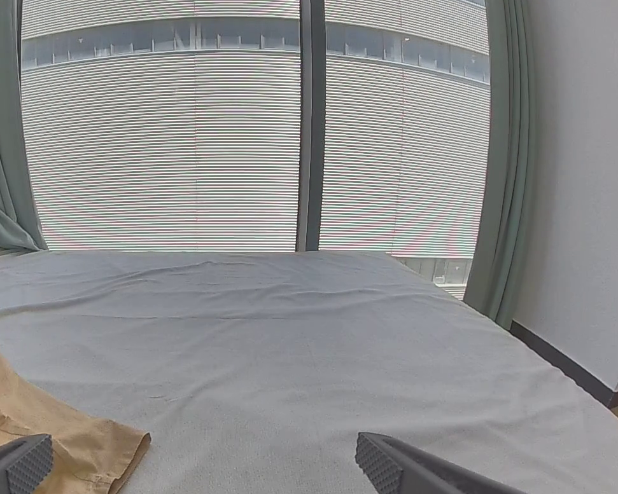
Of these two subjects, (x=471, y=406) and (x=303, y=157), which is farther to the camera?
(x=303, y=157)

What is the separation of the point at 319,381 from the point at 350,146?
1.16m

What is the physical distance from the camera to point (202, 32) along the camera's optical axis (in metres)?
1.30

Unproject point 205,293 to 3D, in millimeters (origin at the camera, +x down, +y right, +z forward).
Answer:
(134, -294, 916)

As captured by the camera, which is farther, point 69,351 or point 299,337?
point 299,337

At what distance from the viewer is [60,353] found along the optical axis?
1.665ft

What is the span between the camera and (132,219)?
4.472 ft

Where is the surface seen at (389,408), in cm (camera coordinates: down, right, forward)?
(25.5, 14.1, 51.4)

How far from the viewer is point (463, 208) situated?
1702 mm

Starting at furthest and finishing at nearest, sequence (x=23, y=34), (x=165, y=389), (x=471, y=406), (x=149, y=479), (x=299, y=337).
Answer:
(x=23, y=34), (x=299, y=337), (x=471, y=406), (x=165, y=389), (x=149, y=479)

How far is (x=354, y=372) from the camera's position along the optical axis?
61.3cm

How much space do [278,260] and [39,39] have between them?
4.971 feet

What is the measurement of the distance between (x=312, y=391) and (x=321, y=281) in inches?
23.11

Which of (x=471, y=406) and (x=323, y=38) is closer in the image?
(x=471, y=406)

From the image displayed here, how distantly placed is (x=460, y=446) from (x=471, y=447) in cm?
1.7

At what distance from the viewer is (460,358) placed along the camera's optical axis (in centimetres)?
69.8

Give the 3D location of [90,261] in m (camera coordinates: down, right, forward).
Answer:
(0.049, -0.845, 1.100)

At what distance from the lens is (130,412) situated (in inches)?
16.14

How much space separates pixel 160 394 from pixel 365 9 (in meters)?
1.71

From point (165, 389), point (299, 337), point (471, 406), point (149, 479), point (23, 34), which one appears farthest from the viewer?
point (23, 34)

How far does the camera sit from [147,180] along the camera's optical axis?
1353 millimetres

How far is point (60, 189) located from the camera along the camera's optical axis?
121.3 centimetres

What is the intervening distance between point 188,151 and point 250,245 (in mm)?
528
